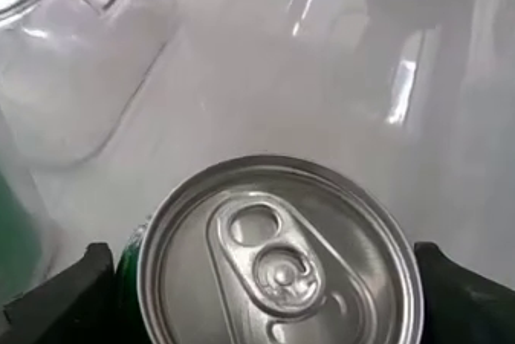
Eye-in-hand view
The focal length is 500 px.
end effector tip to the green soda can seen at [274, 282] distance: 0.016 meters
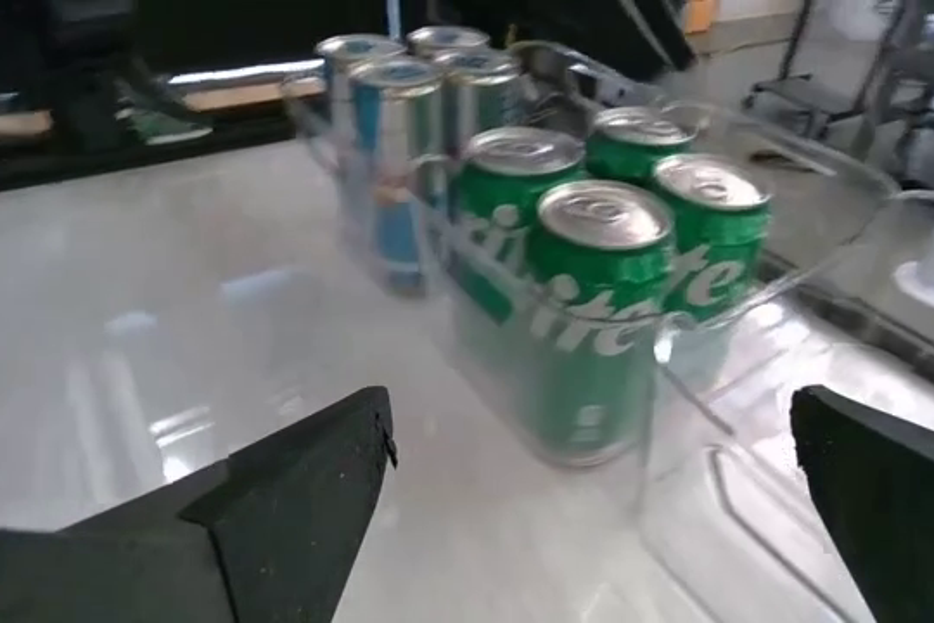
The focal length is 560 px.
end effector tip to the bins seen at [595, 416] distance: 0.163 meters
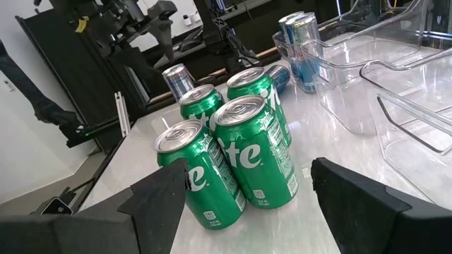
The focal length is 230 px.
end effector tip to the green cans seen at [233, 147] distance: 0.107 meters
